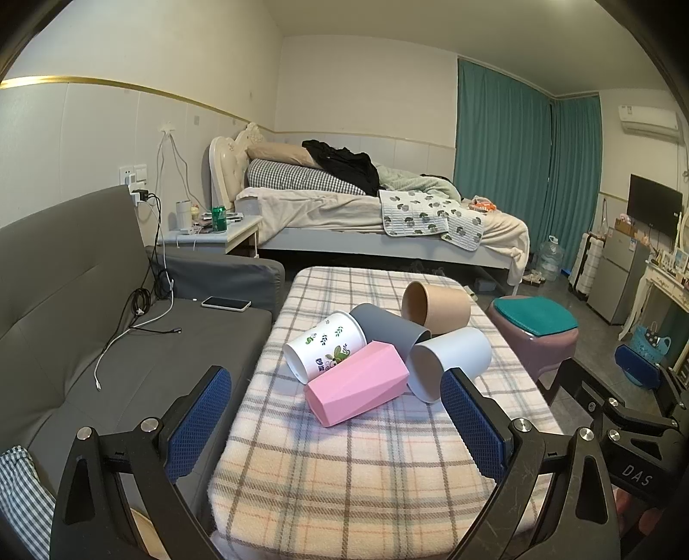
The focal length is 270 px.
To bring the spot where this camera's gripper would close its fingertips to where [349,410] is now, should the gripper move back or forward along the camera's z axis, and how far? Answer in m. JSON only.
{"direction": "forward", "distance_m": 0.106}

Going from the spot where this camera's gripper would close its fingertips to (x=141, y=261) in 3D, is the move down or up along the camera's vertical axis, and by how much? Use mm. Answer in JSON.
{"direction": "up", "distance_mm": 153}

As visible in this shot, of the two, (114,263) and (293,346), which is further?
(114,263)

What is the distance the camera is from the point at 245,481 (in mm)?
183

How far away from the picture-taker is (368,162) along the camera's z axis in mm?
1658

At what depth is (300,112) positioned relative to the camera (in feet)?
7.92

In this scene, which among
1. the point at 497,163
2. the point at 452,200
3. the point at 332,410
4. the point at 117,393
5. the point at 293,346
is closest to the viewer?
the point at 332,410

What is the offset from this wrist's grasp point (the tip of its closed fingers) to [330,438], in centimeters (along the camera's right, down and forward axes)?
(-0.4, 10.8, 10.8)

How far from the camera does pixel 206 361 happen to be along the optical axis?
0.59m

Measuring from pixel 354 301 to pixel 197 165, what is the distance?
1.33 meters

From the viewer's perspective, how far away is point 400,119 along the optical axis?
7.948 feet

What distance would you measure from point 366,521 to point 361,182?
1.71 meters

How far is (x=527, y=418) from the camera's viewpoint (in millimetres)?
242

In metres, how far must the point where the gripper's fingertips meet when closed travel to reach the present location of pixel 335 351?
0.17

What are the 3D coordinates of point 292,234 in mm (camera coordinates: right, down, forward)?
(-251, -357, 1534)

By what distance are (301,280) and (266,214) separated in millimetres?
1075

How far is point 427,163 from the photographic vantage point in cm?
263.4

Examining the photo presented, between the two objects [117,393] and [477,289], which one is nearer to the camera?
[117,393]

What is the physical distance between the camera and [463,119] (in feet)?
7.71

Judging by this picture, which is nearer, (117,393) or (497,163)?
(117,393)

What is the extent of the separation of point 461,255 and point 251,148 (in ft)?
5.41

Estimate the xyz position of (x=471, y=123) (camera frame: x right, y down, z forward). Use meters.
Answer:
(1.639, -2.049, 2.366)

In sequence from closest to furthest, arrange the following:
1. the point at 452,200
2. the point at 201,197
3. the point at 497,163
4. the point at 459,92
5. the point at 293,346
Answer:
1. the point at 293,346
2. the point at 201,197
3. the point at 452,200
4. the point at 459,92
5. the point at 497,163

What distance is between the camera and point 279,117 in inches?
95.97

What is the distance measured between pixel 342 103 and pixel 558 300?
296.9 cm

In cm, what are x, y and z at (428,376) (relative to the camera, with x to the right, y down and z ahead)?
(10.6, 9.2, 27.8)

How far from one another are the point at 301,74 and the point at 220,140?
179.9 cm
